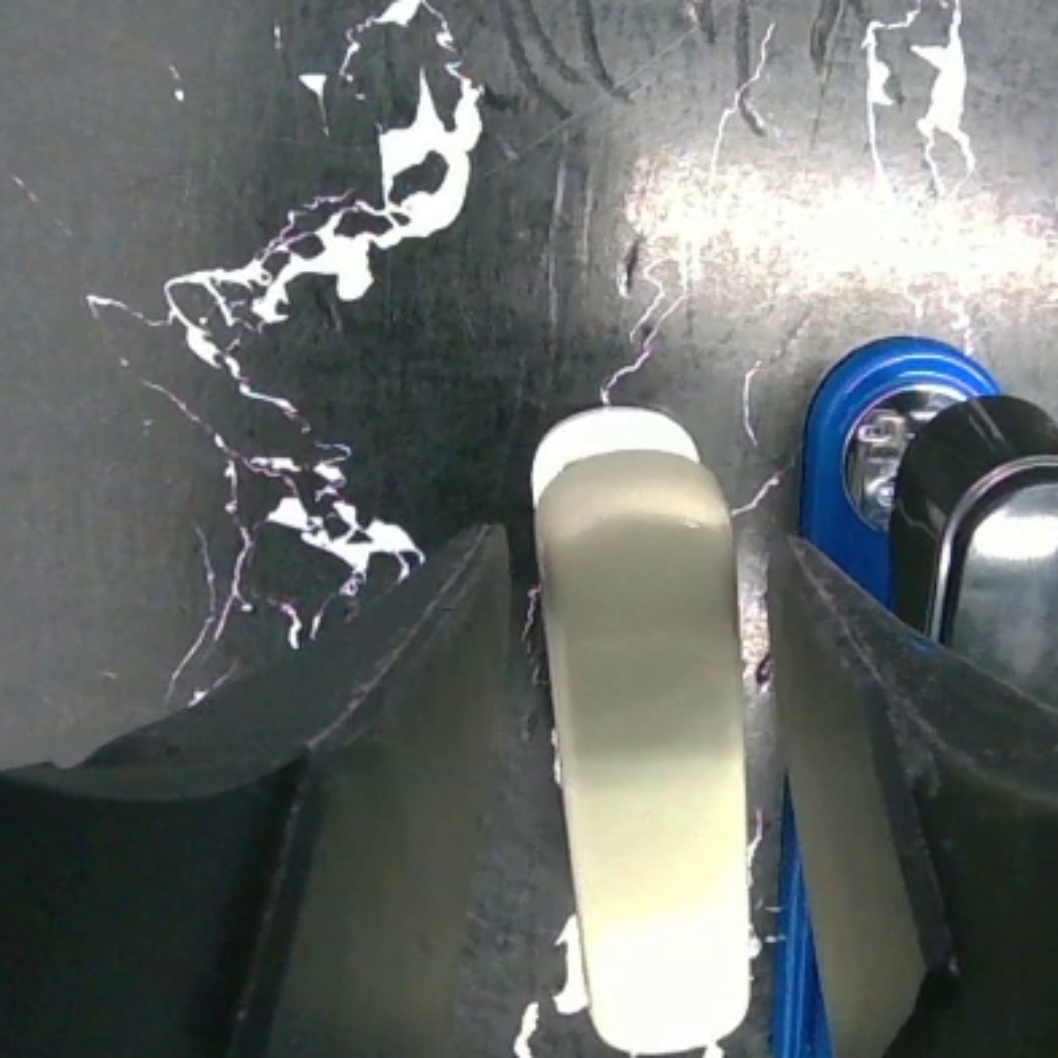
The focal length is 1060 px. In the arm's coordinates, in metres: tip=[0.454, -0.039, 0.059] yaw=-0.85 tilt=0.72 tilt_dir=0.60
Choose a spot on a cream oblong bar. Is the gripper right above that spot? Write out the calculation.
Cream oblong bar: at (633, 537)
Where the gripper would land: (634, 560)
Offset right in the image ≈ 0.000 m
Offset up in the image ≈ 0.004 m
Image right, in the arm's axes = (cos(yaw), sin(yaw)) = (cos(-0.85), sin(-0.85)) = (0.660, -0.751)
Image up, in the arm's axes = (-sin(yaw), cos(yaw)) = (0.751, 0.660)
Move = offset right × image right + offset up × image up = 0.000 × (0.660, -0.751) + 0.004 × (0.751, 0.660) = (0.003, 0.003) m
New position = tip + move = (0.454, -0.039) + (0.003, 0.003) = (0.457, -0.036) m
Distance to move = √(0.003² + 0.003²) = 0.004 m
Lined up (within 0.02 m)? 0.004 < 0.02, so yes
